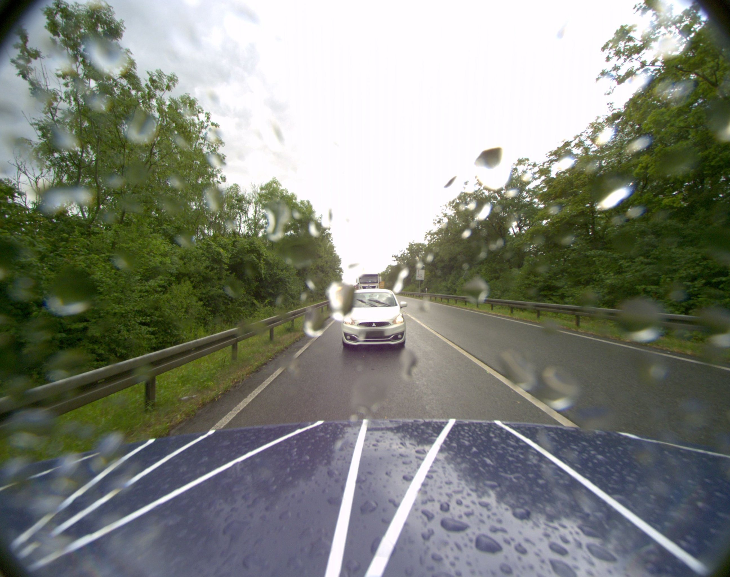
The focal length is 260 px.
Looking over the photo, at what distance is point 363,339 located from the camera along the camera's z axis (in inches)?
235

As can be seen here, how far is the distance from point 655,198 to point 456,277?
18.9m

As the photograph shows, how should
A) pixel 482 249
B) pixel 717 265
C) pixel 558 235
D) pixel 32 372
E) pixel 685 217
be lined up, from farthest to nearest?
pixel 482 249, pixel 558 235, pixel 685 217, pixel 717 265, pixel 32 372

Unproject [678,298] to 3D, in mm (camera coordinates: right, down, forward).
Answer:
(9349, 206, 7689)

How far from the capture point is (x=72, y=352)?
17.0 ft

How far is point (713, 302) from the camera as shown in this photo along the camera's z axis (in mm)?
6923

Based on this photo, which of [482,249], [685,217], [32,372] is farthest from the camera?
[482,249]

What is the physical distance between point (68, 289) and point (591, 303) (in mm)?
16567

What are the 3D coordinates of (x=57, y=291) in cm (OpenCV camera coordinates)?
(-624, -1, 518)

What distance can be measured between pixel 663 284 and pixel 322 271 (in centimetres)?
3512

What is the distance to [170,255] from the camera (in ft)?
29.9

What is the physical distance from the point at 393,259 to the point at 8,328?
6197cm

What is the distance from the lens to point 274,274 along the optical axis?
1647cm

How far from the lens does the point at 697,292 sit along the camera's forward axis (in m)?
7.00

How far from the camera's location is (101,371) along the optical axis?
16.6 feet

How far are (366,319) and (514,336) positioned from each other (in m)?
5.06

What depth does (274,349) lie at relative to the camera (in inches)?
267

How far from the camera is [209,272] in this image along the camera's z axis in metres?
10.7

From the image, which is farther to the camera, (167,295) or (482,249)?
(482,249)

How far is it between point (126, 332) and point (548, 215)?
1801cm

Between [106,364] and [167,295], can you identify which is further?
[167,295]

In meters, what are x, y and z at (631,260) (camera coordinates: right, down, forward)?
(10.21, -1.19, 9.88)

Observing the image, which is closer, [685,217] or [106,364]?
[106,364]
